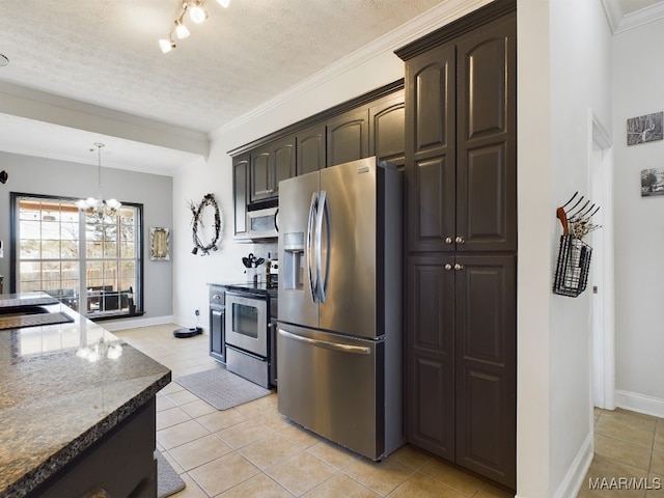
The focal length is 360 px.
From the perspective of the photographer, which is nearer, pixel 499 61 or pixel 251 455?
pixel 499 61

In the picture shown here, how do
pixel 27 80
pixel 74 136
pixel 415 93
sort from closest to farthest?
1. pixel 415 93
2. pixel 27 80
3. pixel 74 136

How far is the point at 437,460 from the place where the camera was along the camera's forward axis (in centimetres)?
222

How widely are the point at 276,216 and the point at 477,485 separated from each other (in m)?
2.79

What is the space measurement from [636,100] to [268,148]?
3.29 metres

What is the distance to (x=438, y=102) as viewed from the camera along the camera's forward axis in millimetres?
2150

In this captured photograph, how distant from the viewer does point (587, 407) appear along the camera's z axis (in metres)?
2.27

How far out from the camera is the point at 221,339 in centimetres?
406

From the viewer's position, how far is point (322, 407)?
2.41 m

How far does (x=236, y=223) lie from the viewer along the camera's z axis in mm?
4480

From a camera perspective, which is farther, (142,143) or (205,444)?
(142,143)

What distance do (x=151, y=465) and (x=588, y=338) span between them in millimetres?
2478

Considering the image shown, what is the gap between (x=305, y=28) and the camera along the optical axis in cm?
285

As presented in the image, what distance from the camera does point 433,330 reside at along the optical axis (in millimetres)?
2166

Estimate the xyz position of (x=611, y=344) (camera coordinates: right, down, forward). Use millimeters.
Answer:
(2284, 784, 2932)

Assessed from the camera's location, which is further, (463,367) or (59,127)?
(59,127)

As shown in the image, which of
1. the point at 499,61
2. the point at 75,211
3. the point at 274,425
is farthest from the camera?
the point at 75,211

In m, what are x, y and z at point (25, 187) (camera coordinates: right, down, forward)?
(-4.48, -0.90, 5.24)

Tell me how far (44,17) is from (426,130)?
2.97 meters

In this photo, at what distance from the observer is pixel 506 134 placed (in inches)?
73.4

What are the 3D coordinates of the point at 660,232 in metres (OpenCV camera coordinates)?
(2.53, -0.12, 2.77)

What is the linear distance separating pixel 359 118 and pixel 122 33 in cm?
204

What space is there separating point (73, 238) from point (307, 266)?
16.9ft
